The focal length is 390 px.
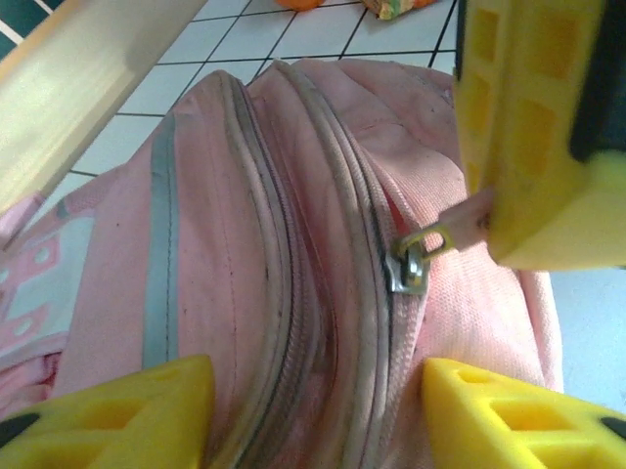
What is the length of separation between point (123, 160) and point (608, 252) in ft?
1.577

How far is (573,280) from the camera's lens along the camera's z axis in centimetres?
22.4

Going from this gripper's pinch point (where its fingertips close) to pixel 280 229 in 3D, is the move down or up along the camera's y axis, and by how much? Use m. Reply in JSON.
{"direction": "up", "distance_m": 0.036}

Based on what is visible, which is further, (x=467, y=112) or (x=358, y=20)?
(x=358, y=20)

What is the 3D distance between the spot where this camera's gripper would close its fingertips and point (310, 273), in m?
0.026

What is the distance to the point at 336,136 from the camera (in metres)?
0.109

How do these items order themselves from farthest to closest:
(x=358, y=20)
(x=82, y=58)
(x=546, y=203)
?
(x=82, y=58) → (x=358, y=20) → (x=546, y=203)

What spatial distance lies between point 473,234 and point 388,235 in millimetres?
21

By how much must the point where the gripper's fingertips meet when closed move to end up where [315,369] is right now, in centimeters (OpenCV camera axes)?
(0.0, -0.1, 0.1)

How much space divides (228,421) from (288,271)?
0.039 metres

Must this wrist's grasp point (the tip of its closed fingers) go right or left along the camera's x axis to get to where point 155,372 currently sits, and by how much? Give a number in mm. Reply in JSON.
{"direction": "left", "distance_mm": 34}

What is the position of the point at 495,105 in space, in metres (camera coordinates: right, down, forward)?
(0.032, -0.023, 0.066)

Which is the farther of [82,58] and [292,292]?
[82,58]

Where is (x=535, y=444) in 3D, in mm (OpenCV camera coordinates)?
(34, 31, 58)

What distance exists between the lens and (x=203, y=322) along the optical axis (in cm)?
11.2

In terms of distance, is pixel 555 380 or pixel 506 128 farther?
pixel 555 380

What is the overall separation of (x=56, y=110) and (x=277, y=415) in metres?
0.545

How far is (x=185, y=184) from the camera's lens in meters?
0.137

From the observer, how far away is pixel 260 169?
11.3 cm

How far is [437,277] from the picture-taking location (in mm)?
99

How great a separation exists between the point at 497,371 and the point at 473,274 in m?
0.026

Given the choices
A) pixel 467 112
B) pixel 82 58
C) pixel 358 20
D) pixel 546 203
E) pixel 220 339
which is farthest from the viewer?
pixel 82 58

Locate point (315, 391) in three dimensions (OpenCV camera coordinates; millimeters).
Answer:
(1, 38, 95)

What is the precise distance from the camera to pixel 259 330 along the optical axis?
97 mm

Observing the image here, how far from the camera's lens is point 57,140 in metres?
0.492

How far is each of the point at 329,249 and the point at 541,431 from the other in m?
0.058

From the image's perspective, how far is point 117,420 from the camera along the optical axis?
7.1 cm
